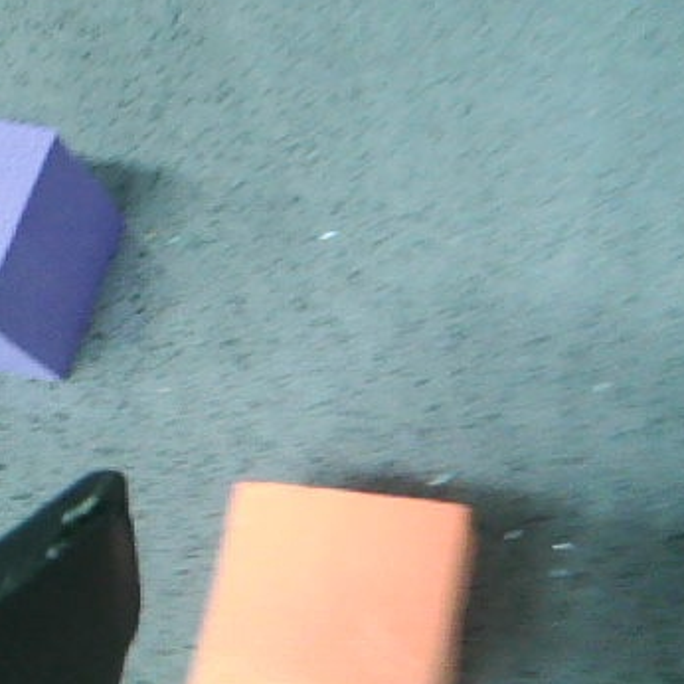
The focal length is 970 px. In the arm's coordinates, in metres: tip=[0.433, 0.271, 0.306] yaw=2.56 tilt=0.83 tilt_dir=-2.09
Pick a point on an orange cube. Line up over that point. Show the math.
Orange cube: at (325, 667)
Where the gripper would land: (531, 673)
Gap right in the picture ≈ -0.046 m
Gap up in the picture ≈ -0.003 m
Picture right, in the arm's axes = (cos(yaw), sin(yaw)) = (cos(2.56), sin(2.56)) = (-0.836, 0.549)
Picture up, in the arm's axes = (-sin(yaw), cos(yaw)) = (-0.549, -0.836)
Move = gap right × picture right + gap up × picture up = -0.046 × (-0.836, 0.549) + (-0.003) × (-0.549, -0.836) = (0.040, -0.023) m
New position = tip + move = (0.433, 0.271) + (0.040, -0.023) = (0.473, 0.248) m
Length of the move = √(0.040² + (-0.023)²) = 0.046 m
Lined up to begin with (within 0.02 m)? 0.046 ≥ 0.02, so no
